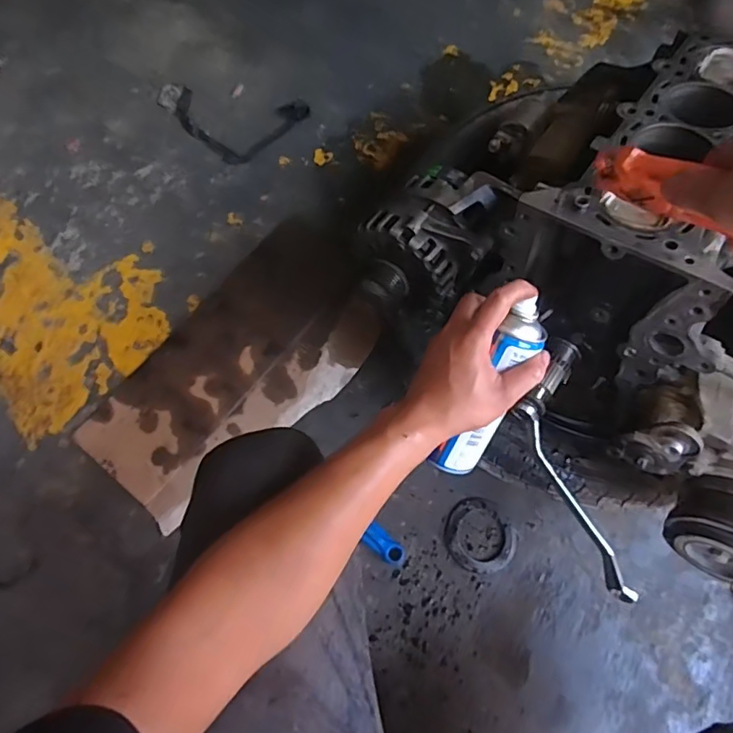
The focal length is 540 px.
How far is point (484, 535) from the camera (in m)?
0.74
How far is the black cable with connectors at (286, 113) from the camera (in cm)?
98.6
